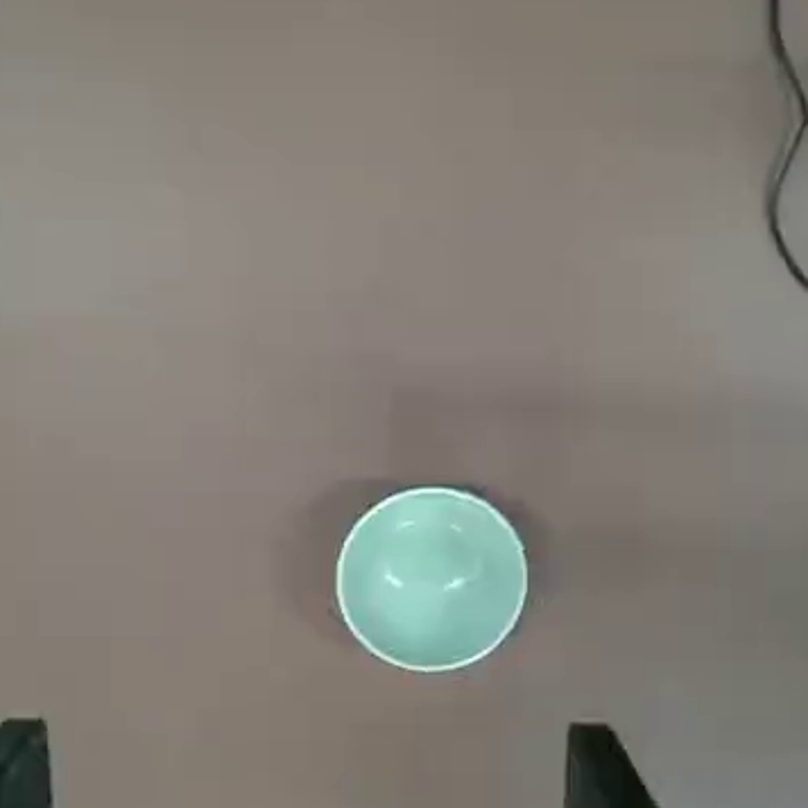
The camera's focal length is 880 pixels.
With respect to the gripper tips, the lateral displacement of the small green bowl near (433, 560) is fifty-one millimetres to the right.
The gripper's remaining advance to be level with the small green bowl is four hundred thirty millimetres.
